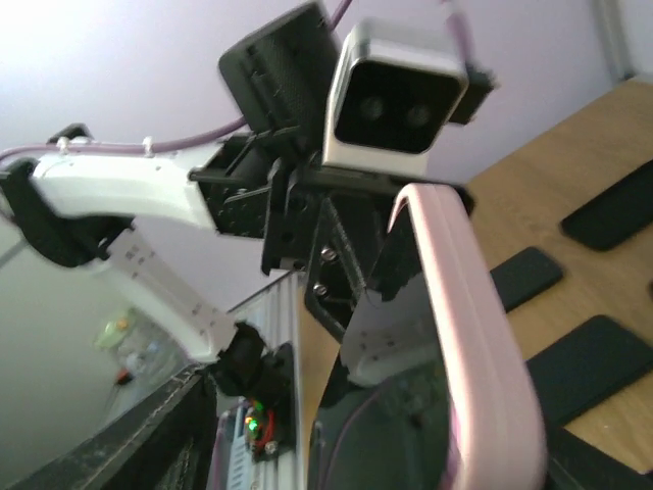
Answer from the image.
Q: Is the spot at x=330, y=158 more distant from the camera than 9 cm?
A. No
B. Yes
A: B
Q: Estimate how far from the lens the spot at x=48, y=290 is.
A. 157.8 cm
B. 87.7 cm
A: B
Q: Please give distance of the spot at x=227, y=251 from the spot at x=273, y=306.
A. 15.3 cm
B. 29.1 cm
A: A
